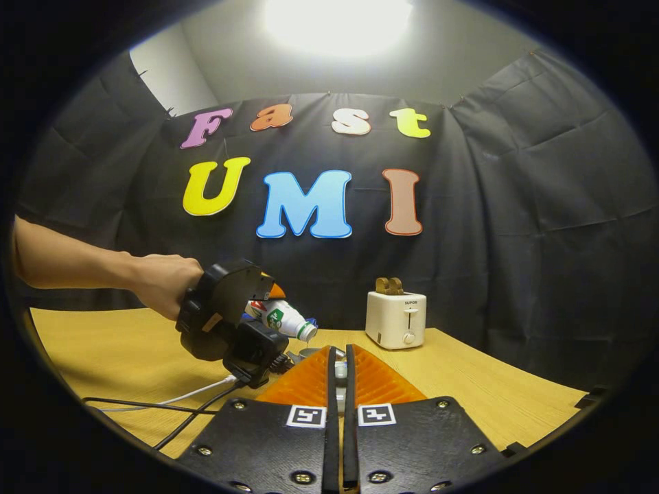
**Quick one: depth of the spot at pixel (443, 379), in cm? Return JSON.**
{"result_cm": 29.4}

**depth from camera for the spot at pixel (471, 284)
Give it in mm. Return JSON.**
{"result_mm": 656}

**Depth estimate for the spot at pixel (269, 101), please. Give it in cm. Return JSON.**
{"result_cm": 104.6}

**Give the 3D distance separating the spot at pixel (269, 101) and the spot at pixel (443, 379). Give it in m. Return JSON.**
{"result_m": 1.641}

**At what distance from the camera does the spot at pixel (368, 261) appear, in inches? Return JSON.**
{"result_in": 30.8}

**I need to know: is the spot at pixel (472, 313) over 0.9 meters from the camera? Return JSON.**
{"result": false}

